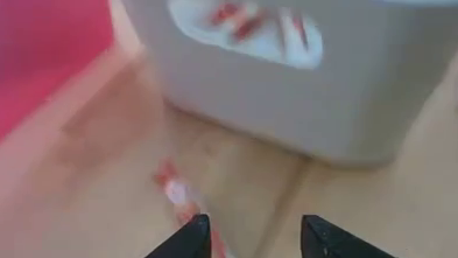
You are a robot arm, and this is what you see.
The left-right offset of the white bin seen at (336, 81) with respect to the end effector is 1.1in to the right.
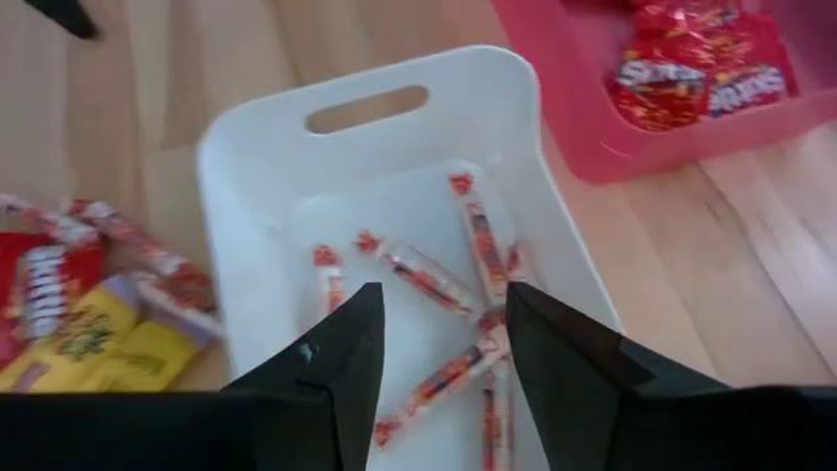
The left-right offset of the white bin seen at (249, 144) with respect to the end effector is 3.2in to the left.
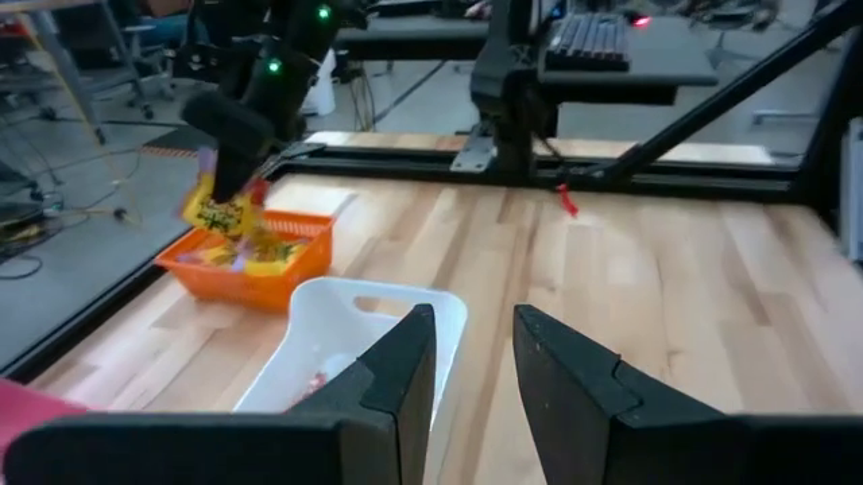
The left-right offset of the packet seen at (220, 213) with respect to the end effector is 8.7in to the left.
